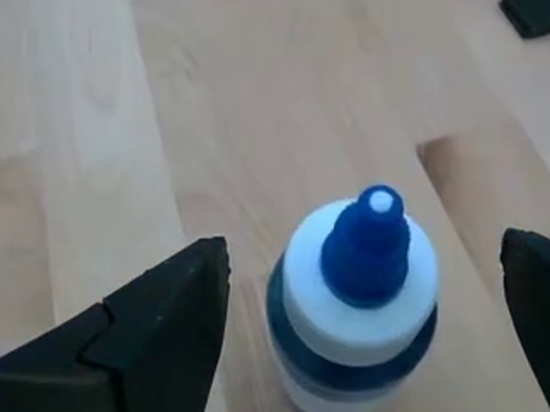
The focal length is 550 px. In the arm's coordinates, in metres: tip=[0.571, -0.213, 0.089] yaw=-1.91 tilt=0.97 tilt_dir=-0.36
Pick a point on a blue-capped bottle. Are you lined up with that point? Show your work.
Blue-capped bottle: pixel (353, 281)
Going straight down, the gripper lands at: (338, 347)
Offset right in the image ≈ -0.004 m
Offset up in the image ≈ -0.015 m, after correcting for the viewing angle (in raw pixels, the point is above the landing spot)
Image right, in the arm's axes = (cos(yaw), sin(yaw)) = (cos(-1.91), sin(-1.91)) = (-0.333, -0.943)
Image up, in the arm's axes = (-sin(yaw), cos(yaw)) = (0.943, -0.333)
Move = offset right * image right + offset up * image up = -0.004 * (-0.333, -0.943) + (-0.015) * (0.943, -0.333) = (-0.013, 0.009) m
New position = tip + move = (0.571, -0.213) + (-0.013, 0.009) = (0.558, -0.204) m
Length of the move = sqrt((-0.013)^2 + 0.009^2) = 0.016 m
Lined up (within 0.02 m)? 0.016 < 0.02, so yes
